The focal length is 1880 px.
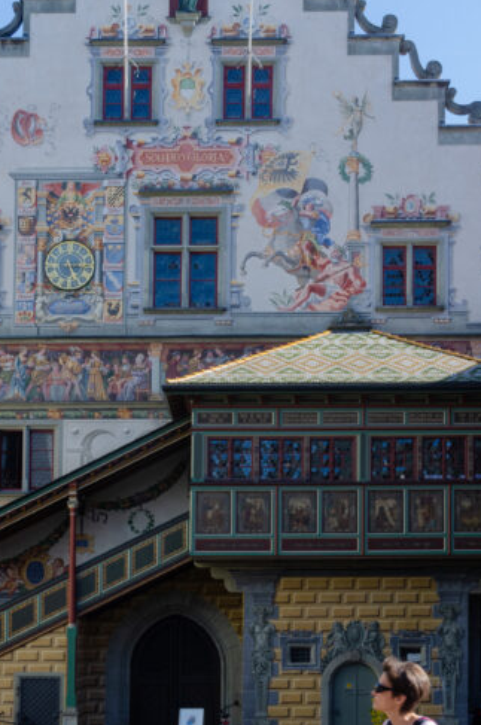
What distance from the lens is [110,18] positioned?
3338 centimetres

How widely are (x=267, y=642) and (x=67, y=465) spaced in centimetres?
552

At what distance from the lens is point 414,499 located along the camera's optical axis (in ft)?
94.2

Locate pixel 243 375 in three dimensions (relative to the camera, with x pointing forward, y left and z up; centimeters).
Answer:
(2843, -4, -20)

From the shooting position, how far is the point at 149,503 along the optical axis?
3199 cm

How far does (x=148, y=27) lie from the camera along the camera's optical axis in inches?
1314

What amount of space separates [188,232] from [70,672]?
7.93 meters

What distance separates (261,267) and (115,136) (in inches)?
138

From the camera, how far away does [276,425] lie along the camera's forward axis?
94.6 ft

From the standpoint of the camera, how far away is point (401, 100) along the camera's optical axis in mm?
33137

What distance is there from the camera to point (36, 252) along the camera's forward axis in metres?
33.0

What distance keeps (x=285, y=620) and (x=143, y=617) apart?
3.44m

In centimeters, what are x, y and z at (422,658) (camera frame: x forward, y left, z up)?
(2899, -276, -450)

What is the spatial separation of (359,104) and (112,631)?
33.1 feet

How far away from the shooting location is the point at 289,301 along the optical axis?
32735 mm

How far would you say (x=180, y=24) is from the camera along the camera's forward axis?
33.3 metres

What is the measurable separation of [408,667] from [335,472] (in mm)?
20184

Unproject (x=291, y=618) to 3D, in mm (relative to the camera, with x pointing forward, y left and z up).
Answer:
(29177, -774, -3926)
